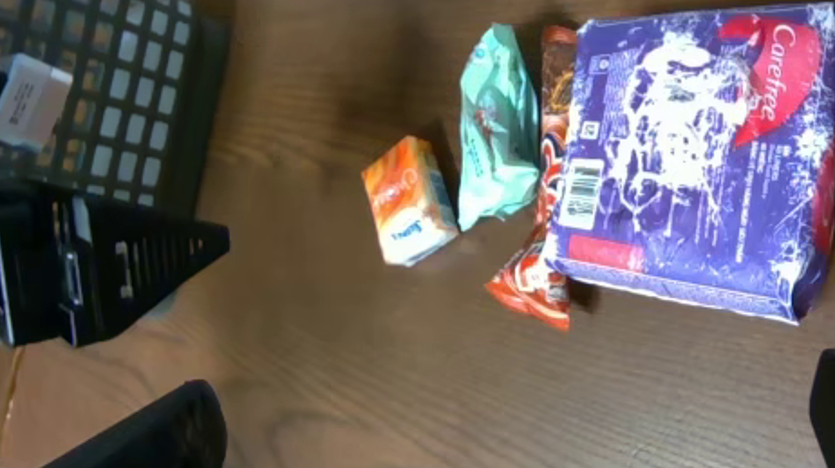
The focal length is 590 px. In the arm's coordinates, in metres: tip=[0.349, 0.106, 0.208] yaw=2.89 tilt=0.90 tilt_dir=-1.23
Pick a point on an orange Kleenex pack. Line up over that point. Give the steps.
Orange Kleenex pack: at (418, 230)
Where the gripper would land: (773, 386)
Gap right in the picture ~ -0.193 m
Gap up in the picture ~ 0.091 m
Picture right, in the arm's axes = (cos(yaw), sin(yaw)) = (cos(2.89), sin(2.89)) = (-0.969, 0.249)
Picture up, in the arm's axes = (-sin(yaw), cos(yaw)) = (-0.249, -0.969)
Move = gap right * picture right + gap up * picture up = -0.193 * (-0.969, 0.249) + 0.091 * (-0.249, -0.969) = (0.164, -0.136) m
Target = tip + move = (0.349, 0.106) + (0.164, -0.136) = (0.513, -0.030) m
Distance to move = sqrt(0.164**2 + (-0.136)**2) = 0.213 m
Lined up to begin with (within 0.02 m)? 0.213 >= 0.02, so no
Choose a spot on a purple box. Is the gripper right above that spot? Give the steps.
Purple box: at (711, 89)
Where the gripper would land: (773, 386)
Gap right in the picture ~ 0.003 m
Gap up in the picture ~ 0.118 m
Picture right, in the arm's axes = (cos(yaw), sin(yaw)) = (cos(2.89), sin(2.89)) = (-0.969, 0.249)
Picture up, in the arm's axes = (-sin(yaw), cos(yaw)) = (-0.249, -0.969)
Move = gap right * picture right + gap up * picture up = 0.003 * (-0.969, 0.249) + 0.118 * (-0.249, -0.969) = (-0.032, -0.114) m
Target = tip + move = (0.349, 0.106) + (-0.032, -0.114) = (0.317, -0.008) m
Distance to move = sqrt((-0.032)**2 + (-0.114)**2) = 0.118 m
Lined up (within 0.02 m)? 0.118 >= 0.02, so no
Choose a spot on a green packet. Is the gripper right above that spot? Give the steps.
Green packet: at (497, 103)
Where the gripper would land: (773, 386)
Gap right in the picture ~ -0.126 m
Gap up in the picture ~ 0.158 m
Picture right, in the arm's axes = (cos(yaw), sin(yaw)) = (cos(2.89), sin(2.89)) = (-0.969, 0.249)
Picture up, in the arm's axes = (-sin(yaw), cos(yaw)) = (-0.249, -0.969)
Move = gap right * picture right + gap up * picture up = -0.126 * (-0.969, 0.249) + 0.158 * (-0.249, -0.969) = (0.083, -0.184) m
Target = tip + move = (0.349, 0.106) + (0.083, -0.184) = (0.432, -0.078) m
Distance to move = sqrt(0.083**2 + (-0.184)**2) = 0.202 m
Lined up (within 0.02 m)? 0.202 >= 0.02, so no
